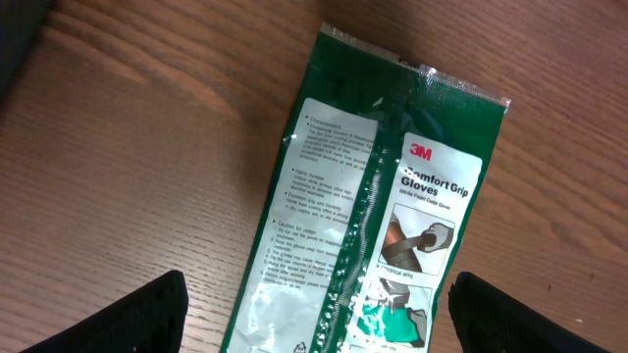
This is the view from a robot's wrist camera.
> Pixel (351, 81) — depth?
207 millimeters
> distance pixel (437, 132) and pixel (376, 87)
51 millimeters
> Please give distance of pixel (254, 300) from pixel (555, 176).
238 millimeters
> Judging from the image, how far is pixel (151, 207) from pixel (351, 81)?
149 millimeters
